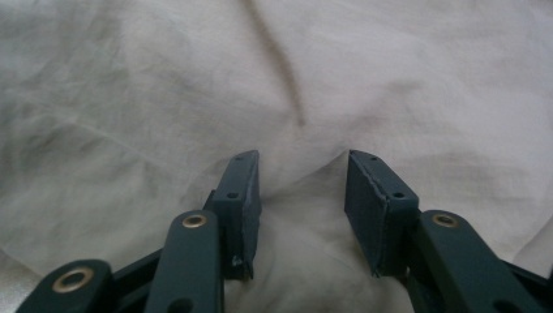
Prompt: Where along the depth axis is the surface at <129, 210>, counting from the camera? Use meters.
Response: about 0.105 m

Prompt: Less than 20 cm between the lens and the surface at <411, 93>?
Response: yes

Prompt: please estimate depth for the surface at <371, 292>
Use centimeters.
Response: about 10.0 cm

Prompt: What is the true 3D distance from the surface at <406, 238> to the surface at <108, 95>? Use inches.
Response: about 5.2 in

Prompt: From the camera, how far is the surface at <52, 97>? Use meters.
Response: about 0.122 m

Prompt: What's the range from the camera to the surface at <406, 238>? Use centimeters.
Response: about 7.9 cm

